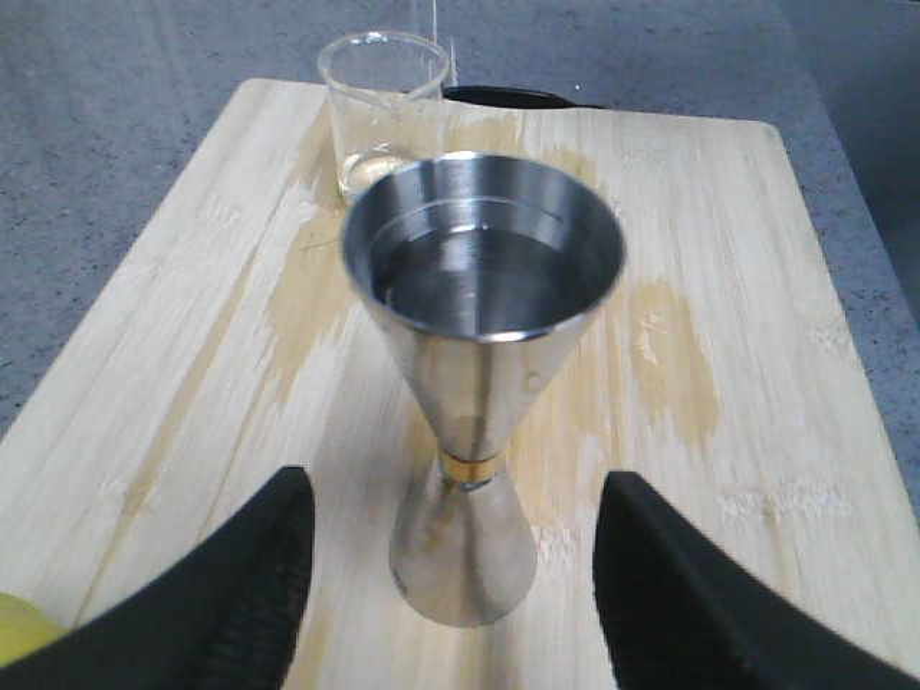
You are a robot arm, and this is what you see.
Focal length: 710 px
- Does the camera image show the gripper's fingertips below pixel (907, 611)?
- No.
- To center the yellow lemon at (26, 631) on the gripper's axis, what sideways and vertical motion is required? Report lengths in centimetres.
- It's 8.5 centimetres left and 3.6 centimetres down in the gripper's frame.
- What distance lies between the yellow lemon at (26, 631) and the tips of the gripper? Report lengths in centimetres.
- It measures 9.3 centimetres.
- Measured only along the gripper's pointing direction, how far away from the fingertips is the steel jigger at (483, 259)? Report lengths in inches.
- 1.5 inches forward.
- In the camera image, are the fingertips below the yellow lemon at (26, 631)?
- No.
